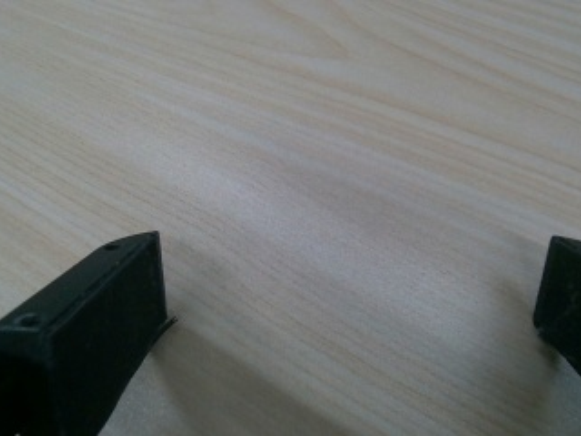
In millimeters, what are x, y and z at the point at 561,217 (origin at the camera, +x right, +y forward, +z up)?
(79, 110, 0)

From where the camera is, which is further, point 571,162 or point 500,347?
point 571,162

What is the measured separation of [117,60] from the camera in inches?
5.67

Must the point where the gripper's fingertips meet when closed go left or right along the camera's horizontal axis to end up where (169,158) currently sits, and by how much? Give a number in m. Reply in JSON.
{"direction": "left", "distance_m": 0.052}

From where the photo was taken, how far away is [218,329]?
0.101 meters

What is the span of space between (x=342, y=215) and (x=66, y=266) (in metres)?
0.077

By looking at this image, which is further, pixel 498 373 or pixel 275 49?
pixel 275 49

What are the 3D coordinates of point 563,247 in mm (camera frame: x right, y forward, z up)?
(54, 75, -6)

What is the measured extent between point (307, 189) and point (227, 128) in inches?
1.36

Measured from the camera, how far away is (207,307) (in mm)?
103

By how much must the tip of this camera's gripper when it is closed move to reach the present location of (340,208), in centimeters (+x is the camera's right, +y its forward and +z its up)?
(0.0, 0.3, 0.9)

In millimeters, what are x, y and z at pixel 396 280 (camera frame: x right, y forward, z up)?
(29, 104, -17)

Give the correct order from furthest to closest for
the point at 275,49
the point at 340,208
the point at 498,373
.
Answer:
1. the point at 275,49
2. the point at 340,208
3. the point at 498,373

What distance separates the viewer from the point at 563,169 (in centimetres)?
11.6

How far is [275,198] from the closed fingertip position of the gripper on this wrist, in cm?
2.3

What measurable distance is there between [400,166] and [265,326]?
2.44 inches

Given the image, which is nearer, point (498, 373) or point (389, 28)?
point (498, 373)

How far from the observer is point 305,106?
0.131 metres

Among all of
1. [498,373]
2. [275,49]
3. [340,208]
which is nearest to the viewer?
[498,373]

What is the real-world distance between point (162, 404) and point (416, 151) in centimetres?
9.9

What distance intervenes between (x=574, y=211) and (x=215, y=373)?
10.9cm

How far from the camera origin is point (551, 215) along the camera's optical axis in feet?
0.362

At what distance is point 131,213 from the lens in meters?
0.116

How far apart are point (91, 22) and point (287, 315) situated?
13.5cm

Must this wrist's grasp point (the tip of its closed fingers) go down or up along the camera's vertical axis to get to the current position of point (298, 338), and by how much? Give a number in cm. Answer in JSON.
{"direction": "down", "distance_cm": 2.4}

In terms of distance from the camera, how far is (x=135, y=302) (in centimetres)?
7.0

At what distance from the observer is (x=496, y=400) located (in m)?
0.091
